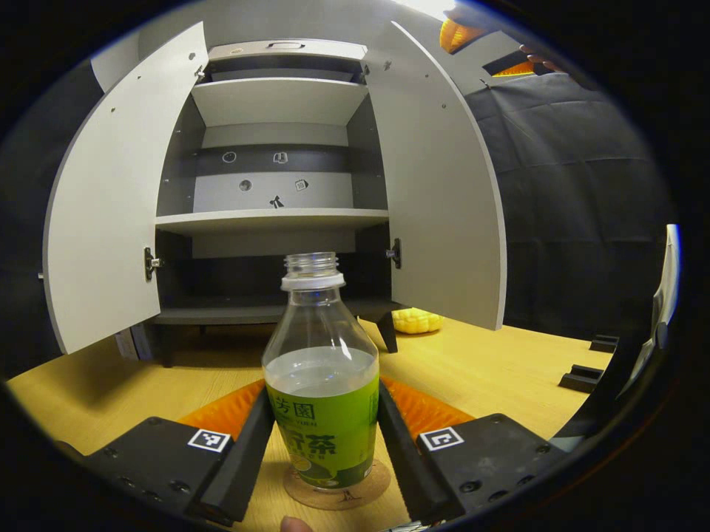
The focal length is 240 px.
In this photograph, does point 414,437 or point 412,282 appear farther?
point 412,282

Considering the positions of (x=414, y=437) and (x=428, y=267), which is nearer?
(x=414, y=437)

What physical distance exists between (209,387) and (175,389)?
68 mm

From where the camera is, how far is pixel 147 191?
27.4cm

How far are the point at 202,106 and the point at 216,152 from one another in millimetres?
194

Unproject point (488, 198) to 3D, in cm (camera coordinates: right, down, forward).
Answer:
(16.1, -9.0, 24.0)

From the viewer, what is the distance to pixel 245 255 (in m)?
0.61

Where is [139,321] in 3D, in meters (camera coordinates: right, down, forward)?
(-0.338, 0.102, 0.249)

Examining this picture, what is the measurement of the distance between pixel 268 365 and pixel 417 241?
337mm

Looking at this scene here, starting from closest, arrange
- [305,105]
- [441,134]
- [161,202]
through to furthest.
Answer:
1. [441,134]
2. [161,202]
3. [305,105]

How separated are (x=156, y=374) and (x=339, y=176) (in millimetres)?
795

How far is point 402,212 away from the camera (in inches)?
16.63

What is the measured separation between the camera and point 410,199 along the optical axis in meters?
0.39

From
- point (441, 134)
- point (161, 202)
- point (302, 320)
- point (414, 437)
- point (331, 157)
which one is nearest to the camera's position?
point (414, 437)

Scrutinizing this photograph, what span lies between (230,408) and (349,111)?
0.85 m

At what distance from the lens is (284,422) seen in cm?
9.6

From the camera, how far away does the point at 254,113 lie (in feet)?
1.84

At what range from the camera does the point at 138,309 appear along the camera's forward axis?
0.25 m

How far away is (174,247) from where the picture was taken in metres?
0.43

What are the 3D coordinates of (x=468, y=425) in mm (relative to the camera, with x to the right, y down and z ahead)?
(49, 72, 66)

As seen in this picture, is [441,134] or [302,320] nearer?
[302,320]

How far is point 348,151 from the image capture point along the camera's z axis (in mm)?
717

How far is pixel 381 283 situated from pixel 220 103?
0.75 m
